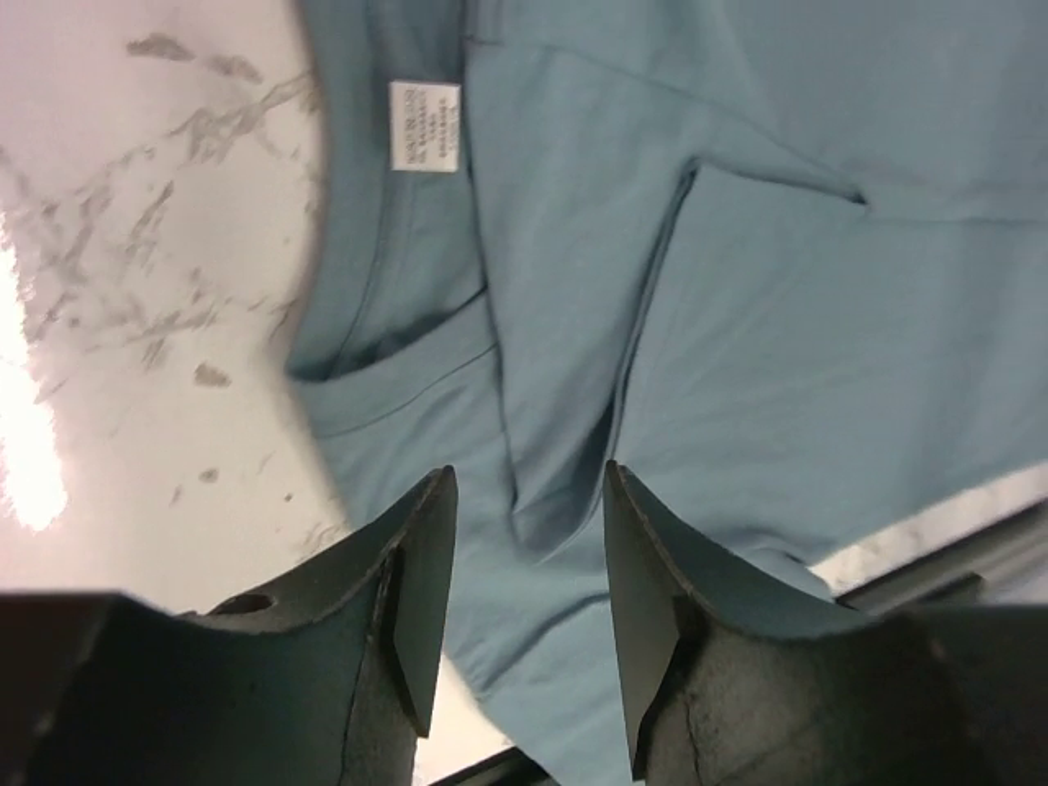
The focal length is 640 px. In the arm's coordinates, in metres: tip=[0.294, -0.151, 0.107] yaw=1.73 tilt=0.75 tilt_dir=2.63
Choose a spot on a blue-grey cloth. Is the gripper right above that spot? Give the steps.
Blue-grey cloth: at (729, 254)
Going straight down, the gripper lands at: (397, 379)
Error right in the picture ≈ 0.160 m
Error up in the picture ≈ 0.034 m
Picture right, in the arm's axes = (cos(yaw), sin(yaw)) = (cos(1.73), sin(1.73)) = (-0.159, 0.987)
Picture up, in the arm's axes = (-sin(yaw), cos(yaw)) = (-0.987, -0.159)
Move = error right * picture right + error up * picture up = 0.160 * (-0.159, 0.987) + 0.034 * (-0.987, -0.159) = (-0.059, 0.153) m
Target = tip + move = (0.294, -0.151) + (-0.059, 0.153) = (0.235, 0.002) m
Length of the move = sqrt((-0.059)^2 + 0.153^2) = 0.164 m
Lined up (within 0.02 m)? 0.164 >= 0.02, so no
